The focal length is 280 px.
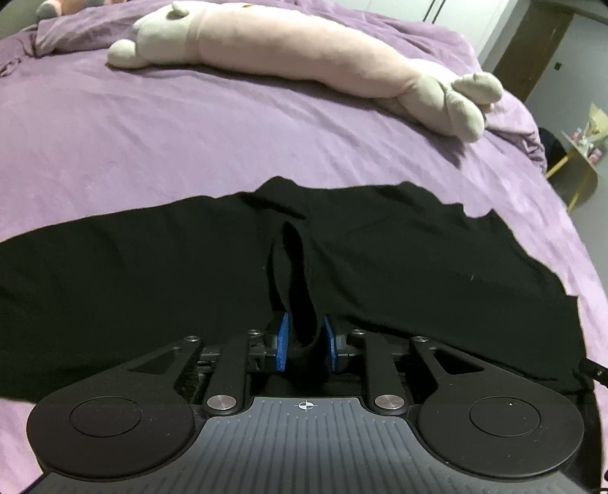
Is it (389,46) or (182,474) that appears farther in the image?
(389,46)

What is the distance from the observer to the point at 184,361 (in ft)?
0.25

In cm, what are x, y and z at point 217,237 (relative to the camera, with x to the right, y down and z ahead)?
(-5.7, -0.9, 18.0)

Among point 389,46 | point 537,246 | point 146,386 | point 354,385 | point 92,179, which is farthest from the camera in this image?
point 389,46

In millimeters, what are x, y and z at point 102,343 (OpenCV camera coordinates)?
(-106, 48, 115)

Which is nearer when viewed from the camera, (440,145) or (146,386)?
(146,386)

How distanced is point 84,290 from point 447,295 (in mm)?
253

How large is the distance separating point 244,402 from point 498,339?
225mm

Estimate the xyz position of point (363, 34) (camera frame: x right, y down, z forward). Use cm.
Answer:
(9.7, -35.6, 36.0)

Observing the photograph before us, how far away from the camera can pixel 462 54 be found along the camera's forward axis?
0.64 metres

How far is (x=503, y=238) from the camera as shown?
28.4 centimetres

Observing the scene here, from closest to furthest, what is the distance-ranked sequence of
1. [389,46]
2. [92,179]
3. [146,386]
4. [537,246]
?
[146,386]
[92,179]
[537,246]
[389,46]

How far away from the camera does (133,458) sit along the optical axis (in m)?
0.04

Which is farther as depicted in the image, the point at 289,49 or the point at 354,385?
the point at 289,49

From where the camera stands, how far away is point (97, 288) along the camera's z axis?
0.13 meters

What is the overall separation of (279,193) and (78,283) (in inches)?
6.10

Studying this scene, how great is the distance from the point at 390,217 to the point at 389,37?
23.89 inches

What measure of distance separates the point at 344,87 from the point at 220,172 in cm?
29.4

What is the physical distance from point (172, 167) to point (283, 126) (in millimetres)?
149

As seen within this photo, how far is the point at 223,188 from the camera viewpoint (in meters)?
0.22

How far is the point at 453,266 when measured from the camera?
0.23 metres

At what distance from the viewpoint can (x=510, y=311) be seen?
21.2 cm

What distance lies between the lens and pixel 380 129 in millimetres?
380
